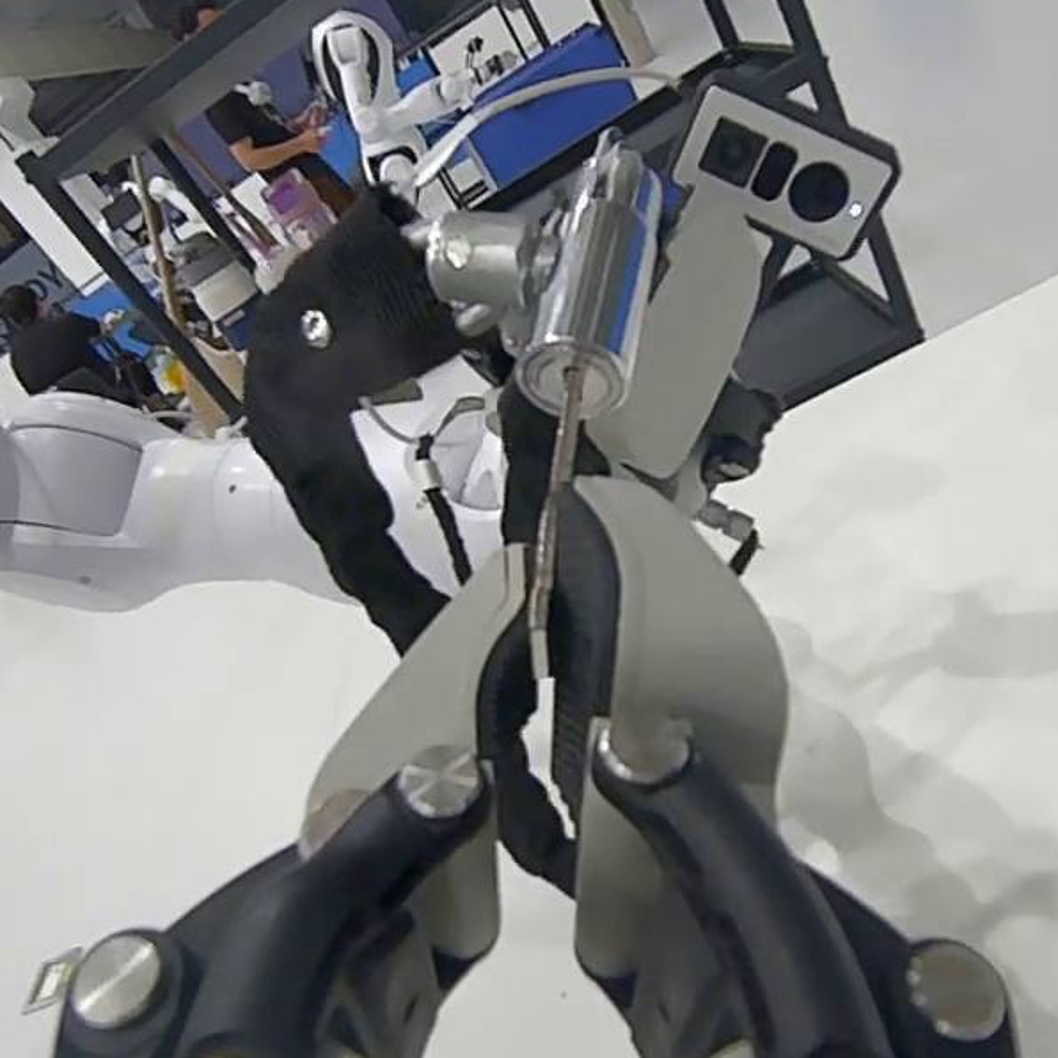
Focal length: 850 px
Query: How wide is the silver cylinder near (592, 302) from the gripper's point of view?
Result: About 0.6in across.
Query: From this vantage point, how far off is the silver cylinder near (592, 302)?
Result: I'd estimate 5.0in.
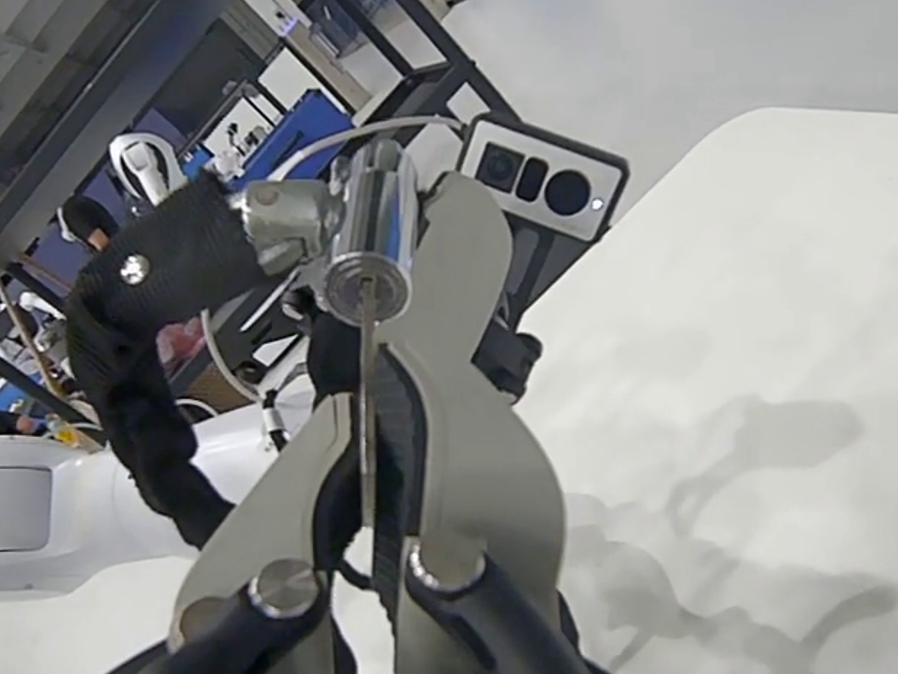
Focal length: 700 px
Query: From this vantage point, how far off is the silver cylinder near (376, 238)?
Result: I'd estimate 5.5in.
